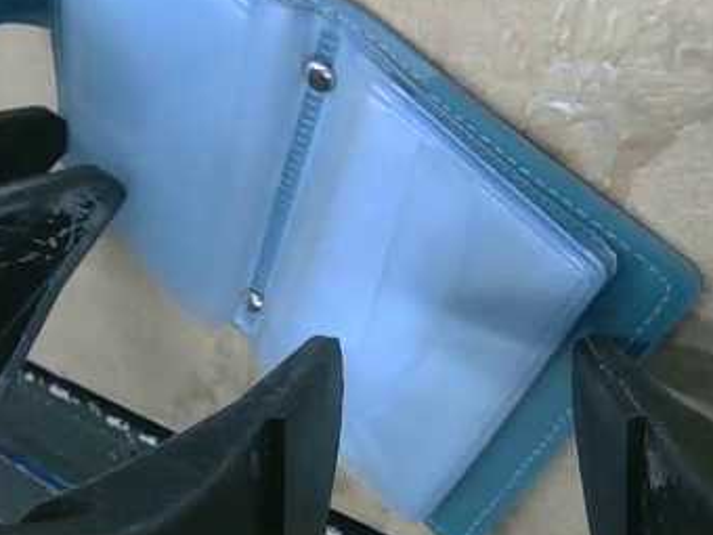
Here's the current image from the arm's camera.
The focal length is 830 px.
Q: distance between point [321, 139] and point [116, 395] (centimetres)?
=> 17.9 cm
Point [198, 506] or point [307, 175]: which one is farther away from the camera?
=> point [307, 175]
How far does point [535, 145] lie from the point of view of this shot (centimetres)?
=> 13.8 cm
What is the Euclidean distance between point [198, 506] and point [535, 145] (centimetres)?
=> 8.7 cm
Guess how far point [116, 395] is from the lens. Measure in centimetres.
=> 30.8 cm
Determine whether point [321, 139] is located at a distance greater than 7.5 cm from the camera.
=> yes
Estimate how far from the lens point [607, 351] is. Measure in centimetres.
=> 12.9 cm
